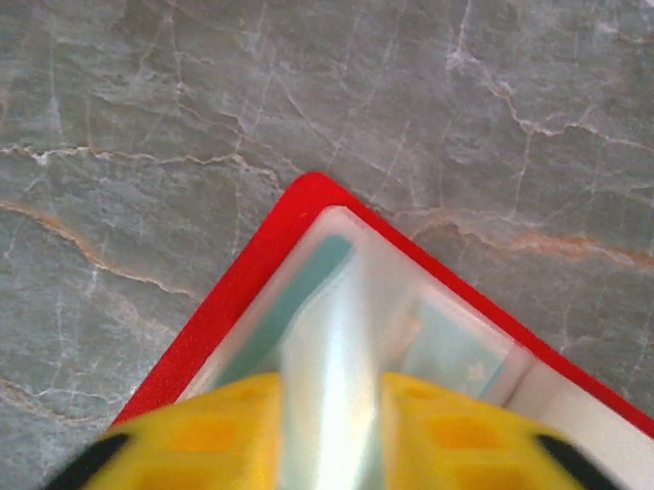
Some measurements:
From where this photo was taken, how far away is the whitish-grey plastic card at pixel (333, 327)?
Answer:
0.090 meters
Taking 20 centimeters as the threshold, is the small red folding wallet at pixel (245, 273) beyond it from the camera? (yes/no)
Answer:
No
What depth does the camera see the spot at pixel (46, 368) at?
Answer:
0.102 meters
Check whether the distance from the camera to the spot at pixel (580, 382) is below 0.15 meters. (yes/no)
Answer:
Yes
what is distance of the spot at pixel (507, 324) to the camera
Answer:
0.103 meters
